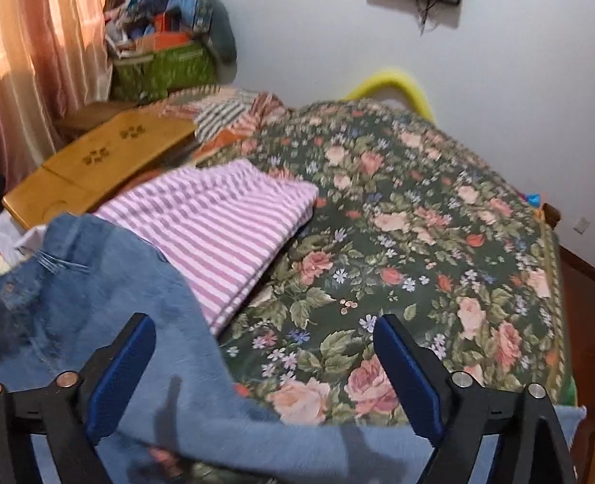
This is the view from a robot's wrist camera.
**Depth to the spot at column 371, row 137, please.**
569 mm

**camera to the bedspread at column 416, row 220 distance pls**
404 mm

**how far between the bedspread at column 416, row 220 and the spot at column 336, row 227**
121 mm

**How much extra depth does the spot at column 80, row 201 have over the folded striped garment at column 220, row 220?**
140 mm

